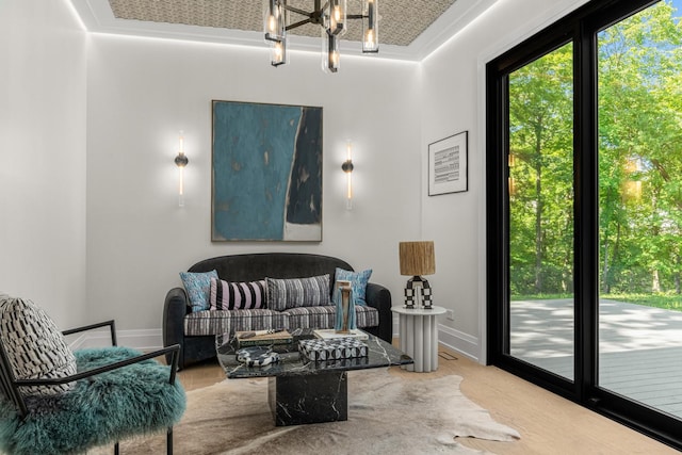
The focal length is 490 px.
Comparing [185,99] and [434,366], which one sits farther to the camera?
[185,99]

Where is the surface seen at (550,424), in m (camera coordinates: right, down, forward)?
(1.18, 1.11, 2.77)

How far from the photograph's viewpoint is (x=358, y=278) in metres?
4.54

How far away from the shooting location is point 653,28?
2725 millimetres

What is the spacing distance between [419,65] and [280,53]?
117 inches

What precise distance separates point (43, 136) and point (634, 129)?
12.1ft

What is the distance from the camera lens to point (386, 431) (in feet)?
8.64

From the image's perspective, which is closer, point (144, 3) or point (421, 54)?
point (144, 3)

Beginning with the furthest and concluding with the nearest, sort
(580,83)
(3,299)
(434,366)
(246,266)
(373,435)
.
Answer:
(246,266) → (434,366) → (580,83) → (373,435) → (3,299)

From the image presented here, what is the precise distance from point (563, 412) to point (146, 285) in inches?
142

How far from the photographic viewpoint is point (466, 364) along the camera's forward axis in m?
4.05

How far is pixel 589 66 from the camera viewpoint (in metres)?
3.13

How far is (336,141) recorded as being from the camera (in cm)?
507

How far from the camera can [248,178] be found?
479 centimetres

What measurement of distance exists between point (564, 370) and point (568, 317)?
0.37m

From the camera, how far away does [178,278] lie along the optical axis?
4.67 metres

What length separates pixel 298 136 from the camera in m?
4.93

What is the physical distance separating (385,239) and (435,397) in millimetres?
2247

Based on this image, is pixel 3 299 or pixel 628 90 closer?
pixel 3 299

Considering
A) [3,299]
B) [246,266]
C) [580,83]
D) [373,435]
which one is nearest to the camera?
[3,299]

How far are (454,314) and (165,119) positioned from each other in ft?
10.8

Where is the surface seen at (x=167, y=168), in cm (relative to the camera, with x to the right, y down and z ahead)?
(-165, -56, 466)

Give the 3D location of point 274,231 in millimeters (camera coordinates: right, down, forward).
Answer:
(-660, 42, 4852)
